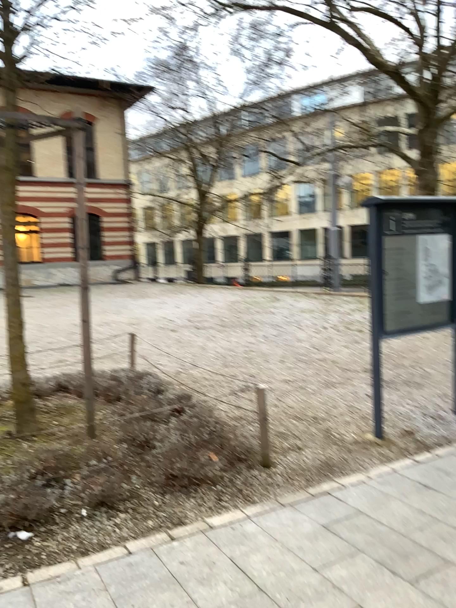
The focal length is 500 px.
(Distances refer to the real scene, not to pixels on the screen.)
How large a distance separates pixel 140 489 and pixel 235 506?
608 mm

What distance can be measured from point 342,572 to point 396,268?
2.54m

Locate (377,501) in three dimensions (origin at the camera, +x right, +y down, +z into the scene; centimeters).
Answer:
(92, 124, 306)

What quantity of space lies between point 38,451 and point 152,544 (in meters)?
1.21

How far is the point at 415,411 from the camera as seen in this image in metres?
4.69

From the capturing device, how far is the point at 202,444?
3.81 m

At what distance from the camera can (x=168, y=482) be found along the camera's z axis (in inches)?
133

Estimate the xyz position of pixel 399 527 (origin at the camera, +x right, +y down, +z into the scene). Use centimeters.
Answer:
(94, 126, 276)

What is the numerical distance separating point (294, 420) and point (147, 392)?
1.40 metres

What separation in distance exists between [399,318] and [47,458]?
292cm

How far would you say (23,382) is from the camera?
4082 mm

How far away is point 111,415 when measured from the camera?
13.6 feet

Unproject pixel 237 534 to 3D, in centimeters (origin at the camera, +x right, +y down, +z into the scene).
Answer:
(6, 128, 272)

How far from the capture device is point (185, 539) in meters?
2.70

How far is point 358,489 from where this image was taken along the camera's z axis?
3.22 m

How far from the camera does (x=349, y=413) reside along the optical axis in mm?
4727

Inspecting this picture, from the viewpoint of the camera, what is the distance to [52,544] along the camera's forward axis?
2.66 metres
